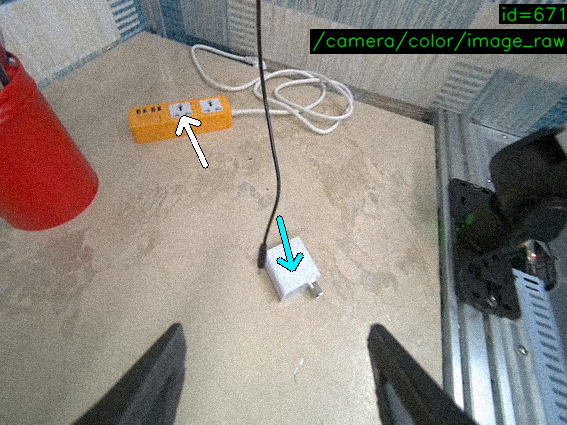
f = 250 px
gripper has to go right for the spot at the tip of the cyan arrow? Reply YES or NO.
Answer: YES
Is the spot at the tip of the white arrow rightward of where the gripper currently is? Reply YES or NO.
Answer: NO
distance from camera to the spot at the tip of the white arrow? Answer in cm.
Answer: Depth: 40.3 cm.
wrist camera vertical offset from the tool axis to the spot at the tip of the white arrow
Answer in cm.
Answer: Should be 1.0 cm up.
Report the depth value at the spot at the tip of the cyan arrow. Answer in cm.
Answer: It's about 28.0 cm away.
